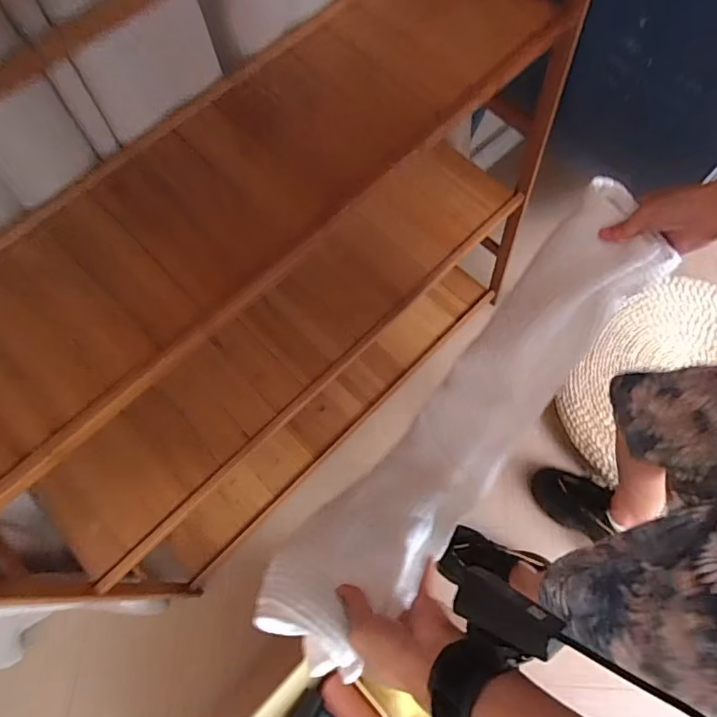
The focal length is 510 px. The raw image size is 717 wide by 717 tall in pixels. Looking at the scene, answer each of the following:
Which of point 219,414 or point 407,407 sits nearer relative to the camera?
point 219,414

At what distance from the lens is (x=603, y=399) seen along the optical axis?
1.160m

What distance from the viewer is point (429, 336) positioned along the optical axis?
4.185 feet

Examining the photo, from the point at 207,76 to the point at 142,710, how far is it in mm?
1299

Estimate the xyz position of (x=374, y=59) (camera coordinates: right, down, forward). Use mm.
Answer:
(20, -365, 619)

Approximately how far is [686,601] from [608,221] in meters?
0.408

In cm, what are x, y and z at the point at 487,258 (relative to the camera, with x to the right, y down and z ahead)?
(32.0, -24.8, 125.3)

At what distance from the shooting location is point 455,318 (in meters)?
1.288

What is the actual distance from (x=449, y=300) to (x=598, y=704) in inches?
36.16

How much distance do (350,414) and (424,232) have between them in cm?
48.9

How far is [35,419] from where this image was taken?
48.0 cm

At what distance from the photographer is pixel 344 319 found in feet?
2.832

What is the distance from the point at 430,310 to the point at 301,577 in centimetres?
90.2

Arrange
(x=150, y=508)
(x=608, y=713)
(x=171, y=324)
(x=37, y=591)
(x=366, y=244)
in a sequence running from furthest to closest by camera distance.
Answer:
1. (x=608, y=713)
2. (x=366, y=244)
3. (x=150, y=508)
4. (x=37, y=591)
5. (x=171, y=324)

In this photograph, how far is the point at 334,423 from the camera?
47.27 inches

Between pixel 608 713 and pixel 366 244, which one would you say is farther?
pixel 608 713

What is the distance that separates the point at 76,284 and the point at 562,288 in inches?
22.39

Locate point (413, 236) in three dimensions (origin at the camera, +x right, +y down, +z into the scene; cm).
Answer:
(10.0, -22.2, 92.0)

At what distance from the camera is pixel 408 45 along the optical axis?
0.632m

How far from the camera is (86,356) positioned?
20.41 inches

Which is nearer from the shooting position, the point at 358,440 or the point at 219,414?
the point at 219,414

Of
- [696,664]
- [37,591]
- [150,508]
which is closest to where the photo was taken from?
[696,664]

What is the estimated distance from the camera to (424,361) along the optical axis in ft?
4.164
